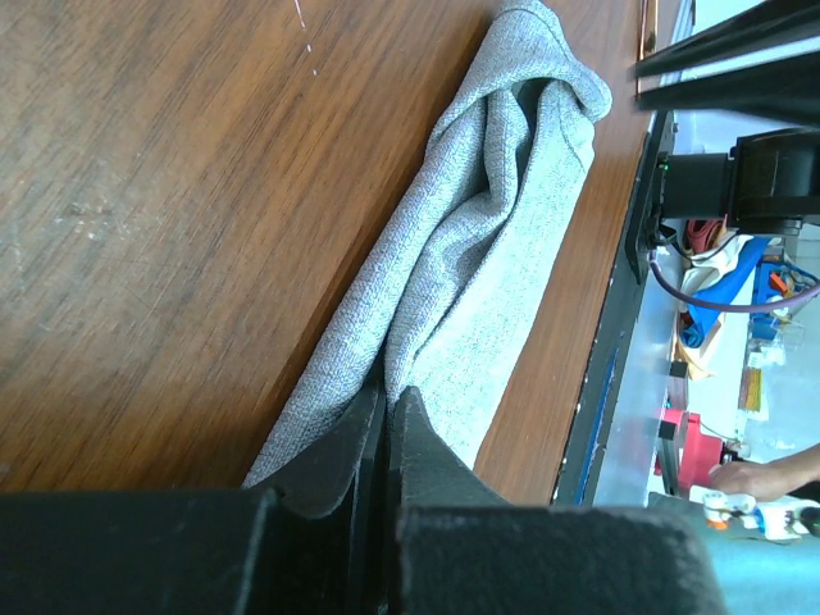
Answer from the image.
For the fingertips to be even with the cloth seen at (500, 218), the arm must advance 1.7 inches.
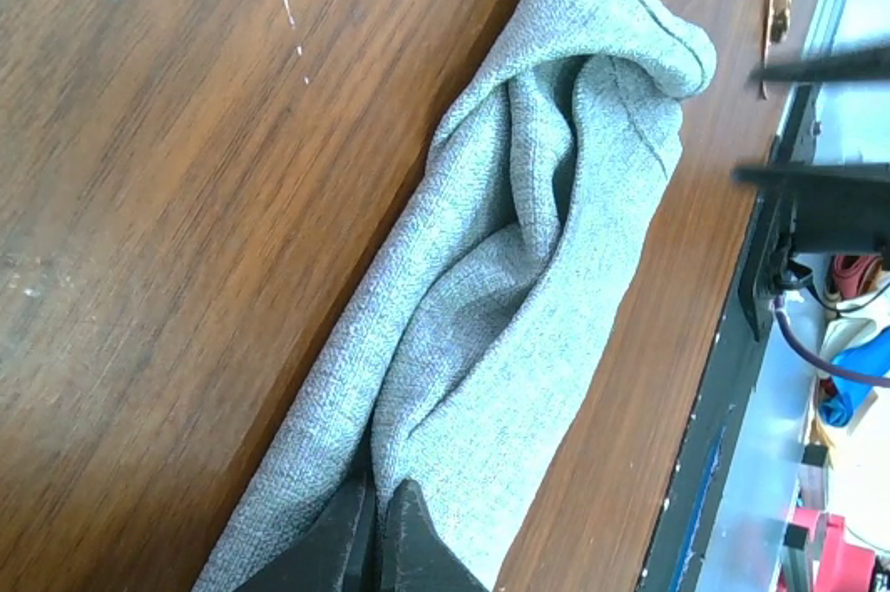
For the fingertips to be even with the napkin seen at (517, 326), the arm must advance 1.2 inches.
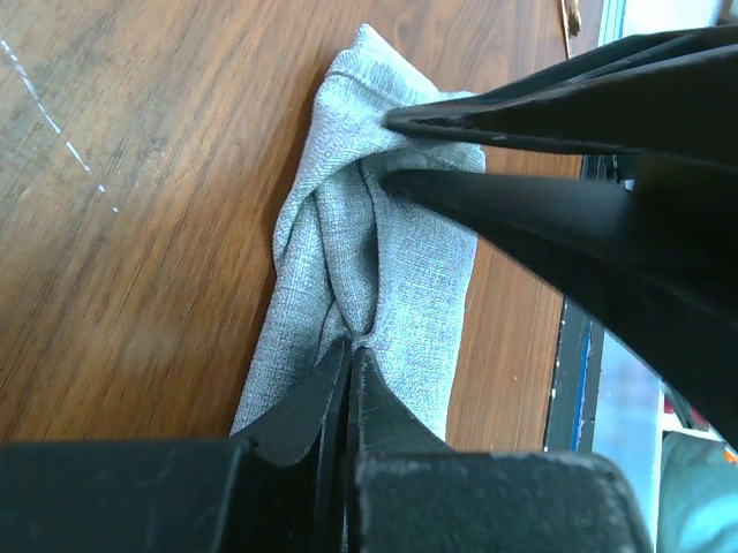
For the fingertips to be even with the napkin seen at (415, 265), the arm must advance 1.2 inches.
